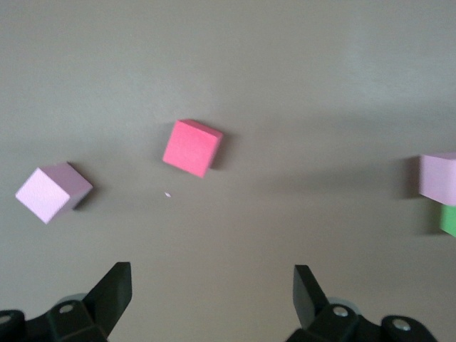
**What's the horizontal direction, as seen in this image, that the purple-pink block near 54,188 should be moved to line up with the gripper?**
right

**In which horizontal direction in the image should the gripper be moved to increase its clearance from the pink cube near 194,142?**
right

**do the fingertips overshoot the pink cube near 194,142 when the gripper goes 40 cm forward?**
yes

